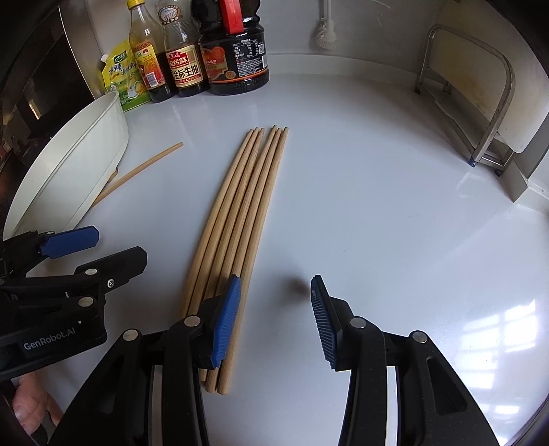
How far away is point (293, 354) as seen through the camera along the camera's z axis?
4.42 inches

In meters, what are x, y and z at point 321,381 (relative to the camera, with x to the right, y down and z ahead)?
(0.027, 0.089, 0.102)

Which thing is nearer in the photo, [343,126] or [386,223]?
[386,223]

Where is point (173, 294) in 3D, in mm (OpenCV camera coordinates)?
(-74, 44, 135)

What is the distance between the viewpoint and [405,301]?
0.12 meters

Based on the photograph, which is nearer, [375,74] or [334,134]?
[334,134]

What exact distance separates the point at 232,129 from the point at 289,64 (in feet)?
0.70

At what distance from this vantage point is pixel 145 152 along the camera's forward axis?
222 millimetres

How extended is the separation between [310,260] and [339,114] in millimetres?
194

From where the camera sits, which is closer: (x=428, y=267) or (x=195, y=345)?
(x=195, y=345)

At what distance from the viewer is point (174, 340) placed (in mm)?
65

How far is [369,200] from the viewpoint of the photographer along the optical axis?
6.28 inches

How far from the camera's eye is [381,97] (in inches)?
9.89

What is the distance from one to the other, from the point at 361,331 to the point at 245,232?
0.10 m

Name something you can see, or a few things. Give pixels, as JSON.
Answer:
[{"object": "basin", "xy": [68, 164]}, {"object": "brush", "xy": [324, 33]}]

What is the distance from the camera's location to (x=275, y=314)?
125mm

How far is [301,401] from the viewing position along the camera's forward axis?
97 millimetres

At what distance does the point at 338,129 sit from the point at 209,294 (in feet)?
0.68
